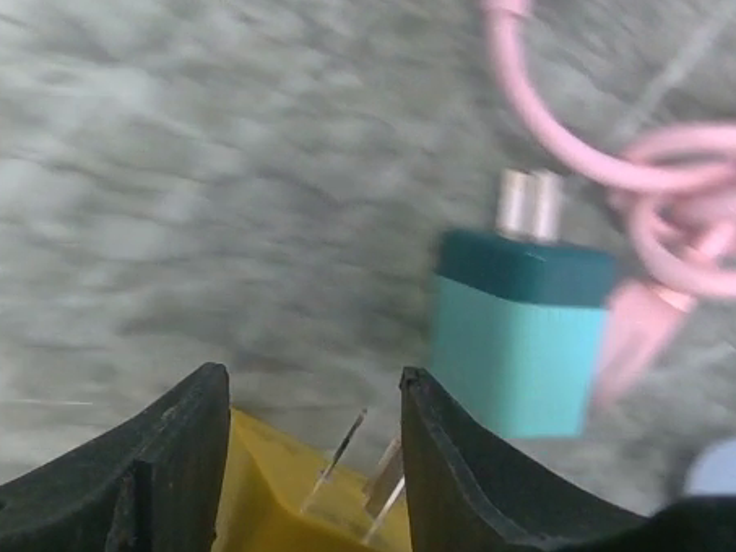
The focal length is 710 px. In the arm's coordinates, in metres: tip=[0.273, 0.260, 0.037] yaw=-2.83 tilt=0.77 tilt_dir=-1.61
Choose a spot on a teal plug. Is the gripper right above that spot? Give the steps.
Teal plug: at (525, 286)
Going straight down, the gripper lands at: (279, 348)
Gap right in the picture ≈ 0.048 m
Gap up in the picture ≈ 0.018 m
Picture right, in the arm's axes = (cos(yaw), sin(yaw)) = (cos(-2.83), sin(-2.83)) = (-0.952, -0.307)
Picture up, in the arm's axes = (-sin(yaw), cos(yaw)) = (0.307, -0.952)
Move = gap right × picture right + gap up × picture up = 0.048 × (-0.952, -0.307) + 0.018 × (0.307, -0.952) = (-0.040, -0.032) m
New position = tip + move = (0.273, 0.260) + (-0.040, -0.032) = (0.233, 0.228) m
Length of the move = √((-0.040)² + (-0.032)²) = 0.051 m
Lined up (within 0.02 m)? 0.051 ≥ 0.02, so no
